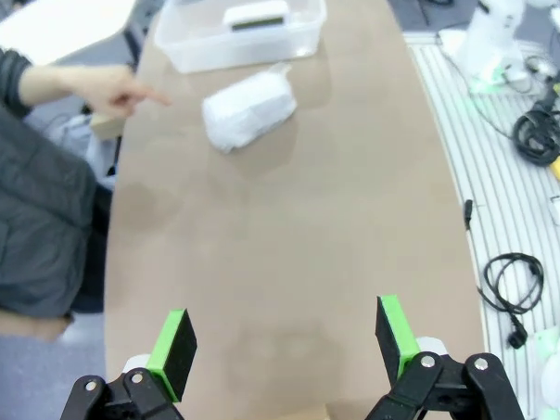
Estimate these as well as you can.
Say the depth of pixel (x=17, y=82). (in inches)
17.6 in
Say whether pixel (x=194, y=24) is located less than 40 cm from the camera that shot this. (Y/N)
N
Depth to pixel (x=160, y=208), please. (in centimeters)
54.8 cm
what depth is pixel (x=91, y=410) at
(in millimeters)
78 mm
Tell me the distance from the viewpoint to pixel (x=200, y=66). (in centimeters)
62.6 cm
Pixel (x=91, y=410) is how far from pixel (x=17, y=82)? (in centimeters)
63.3 cm
